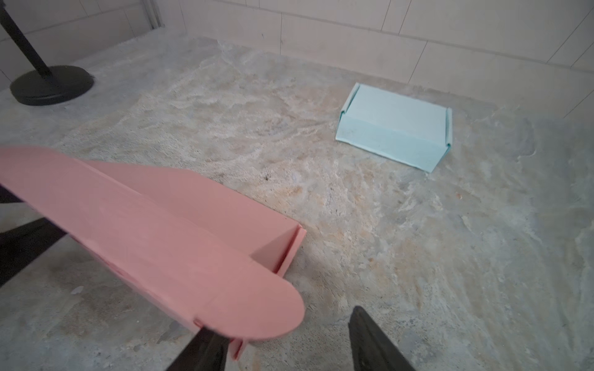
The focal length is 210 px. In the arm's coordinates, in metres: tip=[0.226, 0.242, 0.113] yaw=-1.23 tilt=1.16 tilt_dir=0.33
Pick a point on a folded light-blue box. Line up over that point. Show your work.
Folded light-blue box: at (395, 128)
Going straight down, the gripper lands at: (283, 319)
Gap right in the picture ≈ 0.162 m
Gap up in the picture ≈ 0.241 m
Picture right, in the arm's axes = (cos(yaw), sin(yaw)) = (cos(-1.23), sin(-1.23)) = (0.334, -0.942)
Picture up, in the arm's axes = (-sin(yaw), cos(yaw)) = (0.942, 0.334)
Move = gap right × picture right + gap up × picture up = 0.162 × (0.334, -0.942) + 0.241 × (0.942, 0.334) = (0.281, -0.072) m
Goal = tip + move = (0.226, 0.242) + (0.281, -0.072) = (0.507, 0.170) m
Distance to move = √(0.281² + (-0.072)²) = 0.290 m
Lined up to begin with (within 0.02 m)? 0.290 ≥ 0.02, so no
